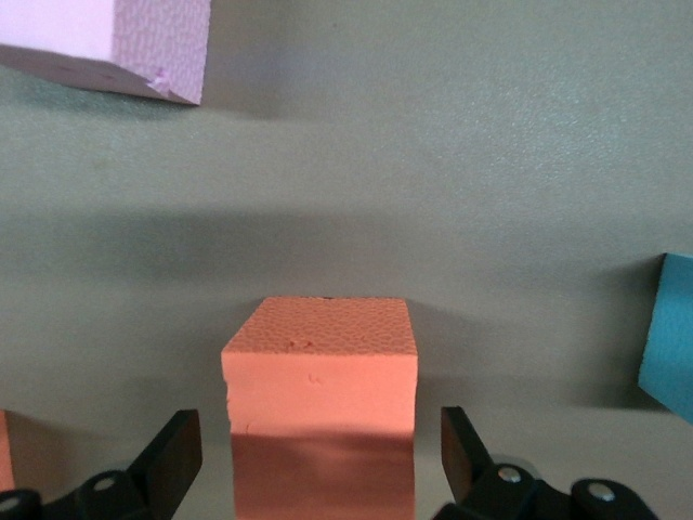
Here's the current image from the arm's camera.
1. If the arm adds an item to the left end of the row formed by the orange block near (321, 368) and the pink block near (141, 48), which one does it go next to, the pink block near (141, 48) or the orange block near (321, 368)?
the pink block
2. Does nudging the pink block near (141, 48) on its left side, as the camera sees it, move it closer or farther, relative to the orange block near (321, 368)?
closer
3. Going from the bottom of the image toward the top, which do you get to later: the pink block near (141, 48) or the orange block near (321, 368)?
the pink block
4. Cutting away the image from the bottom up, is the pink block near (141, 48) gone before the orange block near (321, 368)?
no
